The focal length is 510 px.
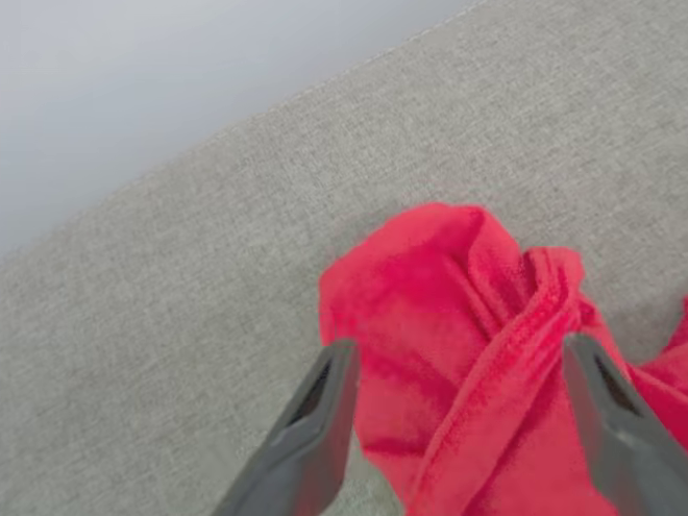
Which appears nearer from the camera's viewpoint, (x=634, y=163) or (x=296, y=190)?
(x=634, y=163)

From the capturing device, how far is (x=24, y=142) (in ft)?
1.13

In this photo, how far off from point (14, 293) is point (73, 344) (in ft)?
0.15

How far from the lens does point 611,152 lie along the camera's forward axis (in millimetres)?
205

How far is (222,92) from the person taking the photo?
0.35 m

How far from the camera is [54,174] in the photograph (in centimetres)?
37.1

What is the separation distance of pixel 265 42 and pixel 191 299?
17.2 centimetres

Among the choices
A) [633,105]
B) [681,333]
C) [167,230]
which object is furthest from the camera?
[167,230]

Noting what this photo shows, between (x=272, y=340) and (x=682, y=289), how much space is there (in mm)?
165

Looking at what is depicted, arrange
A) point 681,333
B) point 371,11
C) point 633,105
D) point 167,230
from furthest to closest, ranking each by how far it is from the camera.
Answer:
point 371,11 → point 167,230 → point 633,105 → point 681,333

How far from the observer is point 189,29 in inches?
11.98

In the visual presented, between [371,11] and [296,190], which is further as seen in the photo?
[371,11]

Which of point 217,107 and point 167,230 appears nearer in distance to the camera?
point 167,230

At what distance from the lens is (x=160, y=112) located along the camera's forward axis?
35.1 cm

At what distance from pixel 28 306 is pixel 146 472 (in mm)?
98

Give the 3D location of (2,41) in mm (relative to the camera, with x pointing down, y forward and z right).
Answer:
(-103, 282, -159)

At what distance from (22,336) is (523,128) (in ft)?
0.78

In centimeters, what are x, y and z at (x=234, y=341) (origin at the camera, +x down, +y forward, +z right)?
(3.4, 22.3, -4.3)

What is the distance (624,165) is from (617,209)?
2.1cm

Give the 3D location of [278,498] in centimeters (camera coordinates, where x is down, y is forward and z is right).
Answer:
(3.3, 7.2, -0.9)

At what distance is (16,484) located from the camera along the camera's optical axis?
0.23 m

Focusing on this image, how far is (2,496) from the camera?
0.755 ft

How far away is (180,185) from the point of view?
26.3 centimetres
